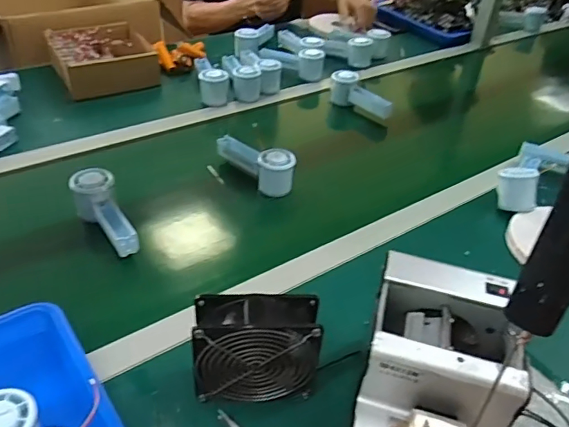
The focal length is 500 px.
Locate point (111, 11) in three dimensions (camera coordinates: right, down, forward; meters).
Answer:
(-0.383, -0.445, 1.098)

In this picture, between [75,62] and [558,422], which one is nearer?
[558,422]

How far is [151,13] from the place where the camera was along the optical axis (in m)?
1.136

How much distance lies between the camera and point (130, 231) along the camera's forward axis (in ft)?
2.131

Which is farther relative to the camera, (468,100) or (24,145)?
(468,100)

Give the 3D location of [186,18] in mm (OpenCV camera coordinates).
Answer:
(-282, -563, 1435)

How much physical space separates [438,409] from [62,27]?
105.5cm

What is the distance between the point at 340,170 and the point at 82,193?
1.830 ft

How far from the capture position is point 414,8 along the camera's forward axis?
4.978 feet

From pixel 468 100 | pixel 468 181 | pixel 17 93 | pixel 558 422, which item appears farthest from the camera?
pixel 468 100

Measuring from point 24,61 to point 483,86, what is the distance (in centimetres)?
150.0

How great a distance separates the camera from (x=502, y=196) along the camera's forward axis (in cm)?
77.9

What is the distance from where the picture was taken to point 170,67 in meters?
1.118

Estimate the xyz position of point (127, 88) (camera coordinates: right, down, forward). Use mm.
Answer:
(-323, -256, 1020)

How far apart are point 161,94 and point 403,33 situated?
662 millimetres

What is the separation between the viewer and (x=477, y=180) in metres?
0.832

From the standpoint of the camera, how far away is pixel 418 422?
399mm

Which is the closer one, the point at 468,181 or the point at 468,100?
the point at 468,181

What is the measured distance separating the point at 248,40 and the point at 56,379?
0.892 m

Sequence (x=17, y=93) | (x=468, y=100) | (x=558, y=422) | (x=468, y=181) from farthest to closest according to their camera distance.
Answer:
(x=468, y=100)
(x=17, y=93)
(x=468, y=181)
(x=558, y=422)

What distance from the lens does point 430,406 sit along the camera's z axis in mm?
425

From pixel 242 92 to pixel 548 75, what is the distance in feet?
4.204

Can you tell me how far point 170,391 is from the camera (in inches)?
20.14
